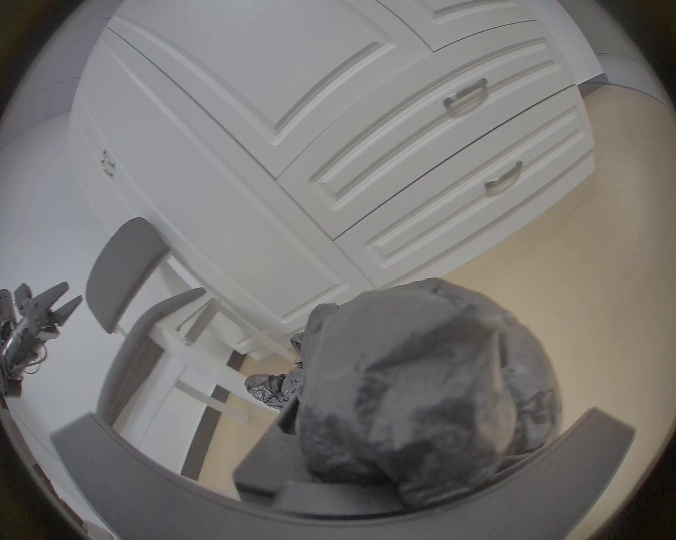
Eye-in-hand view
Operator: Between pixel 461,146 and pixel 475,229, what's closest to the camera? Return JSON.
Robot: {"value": "pixel 461,146"}
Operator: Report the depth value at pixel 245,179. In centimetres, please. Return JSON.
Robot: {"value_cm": 34.7}
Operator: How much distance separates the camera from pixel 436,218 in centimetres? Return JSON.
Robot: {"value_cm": 35.7}
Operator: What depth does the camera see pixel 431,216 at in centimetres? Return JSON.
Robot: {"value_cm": 35.6}
